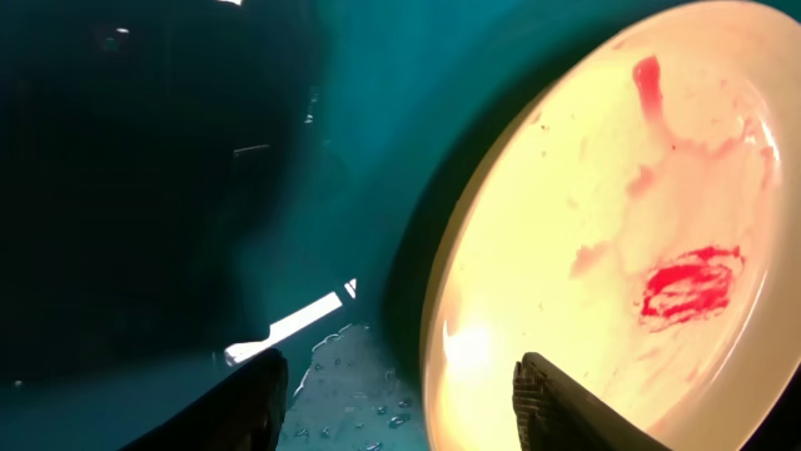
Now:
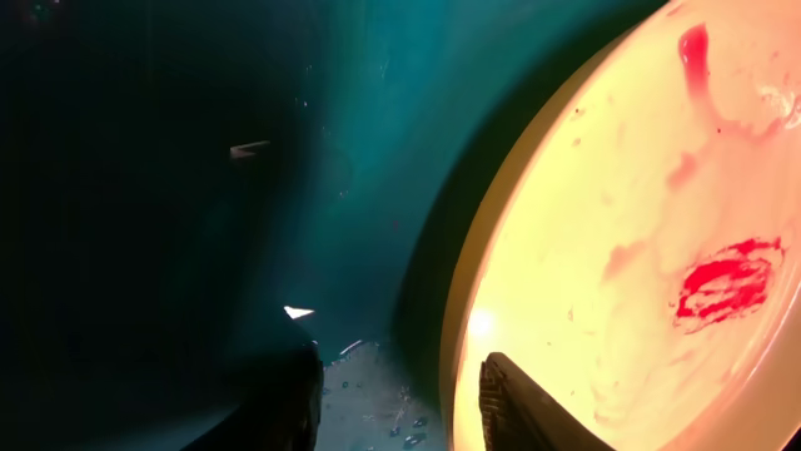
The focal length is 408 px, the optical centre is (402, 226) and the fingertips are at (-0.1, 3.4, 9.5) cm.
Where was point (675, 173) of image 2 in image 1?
[634, 183]
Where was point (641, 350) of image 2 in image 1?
[608, 344]
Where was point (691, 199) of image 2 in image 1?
[651, 207]
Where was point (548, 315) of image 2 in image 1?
[520, 307]
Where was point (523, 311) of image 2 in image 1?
[493, 301]
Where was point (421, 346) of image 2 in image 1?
[403, 331]
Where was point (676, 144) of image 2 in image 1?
[634, 158]
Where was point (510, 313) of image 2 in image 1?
[483, 303]
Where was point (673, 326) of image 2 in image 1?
[639, 324]
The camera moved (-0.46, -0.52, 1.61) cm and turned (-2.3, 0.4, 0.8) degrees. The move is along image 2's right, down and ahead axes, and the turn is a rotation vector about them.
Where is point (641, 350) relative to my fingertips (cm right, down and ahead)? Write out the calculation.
Same point in image 1: (608, 344)
Lens distortion: small
Without the rotation = (608, 344) rotated by (2.3, -0.4, -0.8) degrees = (604, 323)
Shift in x = 604 - 641 = -37 px
Pixels from centre = 604 - 402 = 202 px
Depth = (focal length * move right - pixels from centre * move ahead) / shift = (408 * (-0.46) - 202 * 1.61) / (-37) = (-187.68 - 325.22) / (-37) = -512.9 / (-37) = 13.9 cm
Right of the camera = (x - centre x) * depth / focal length = (641 - 402) * 13.9 / 408 = 8.1 cm
Down from the camera = (y - centre y) * depth / focal length = (350 - 226) * 13.9 / 408 = 4.2 cm
Offset = (right, down, depth) - fingertips = (8.1, 4.2, 13.9) - (-0.1, 3.4, 9.5) = (8.2, 0.8, 4.4) cm
Would the fingertips close on that exact spot? no
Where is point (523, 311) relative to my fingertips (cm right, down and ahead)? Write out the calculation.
Same point in image 1: (493, 301)
Lens distortion: small
Without the rotation = (493, 301) rotated by (2.3, -0.4, -0.8) degrees = (490, 283)
Shift in x = 490 - 523 = -33 px
Pixels from centre = 490 - 402 = 88 px
Depth = (focal length * move right - pixels from centre * move ahead) / shift = (408 * (-0.46) - 88 * 1.61) / (-33) = (-187.68 - 141.68) / (-33) = -329.36 / (-33) = 10.0 cm
Right of the camera = (x - centre x) * depth / focal length = (523 - 402) * 10.0 / 408 = 3.0 cm
Down from the camera = (y - centre y) * depth / focal length = (311 - 226) * 10.0 / 408 = 2.1 cm
Offset = (right, down, depth) - fingertips = (3.0, 2.1, 10.0) - (-0.1, 3.4, 9.5) = (3.1, -1.3, 0.5) cm
Would the fingertips close on that exact spot? maybe
